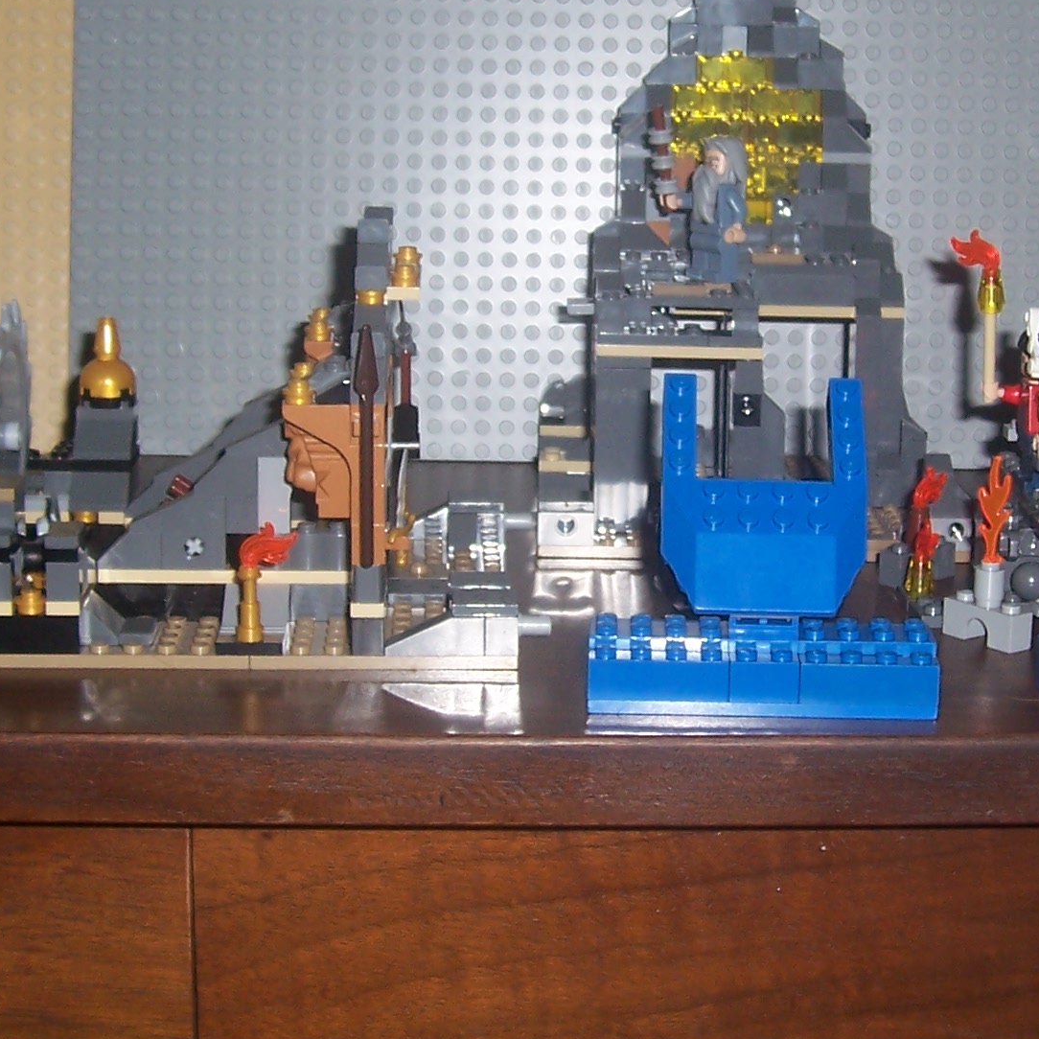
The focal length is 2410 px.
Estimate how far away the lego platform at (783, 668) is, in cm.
56.3
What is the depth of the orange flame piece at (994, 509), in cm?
61.0
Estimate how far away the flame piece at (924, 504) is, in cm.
64.3
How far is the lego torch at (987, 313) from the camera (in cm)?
66.0
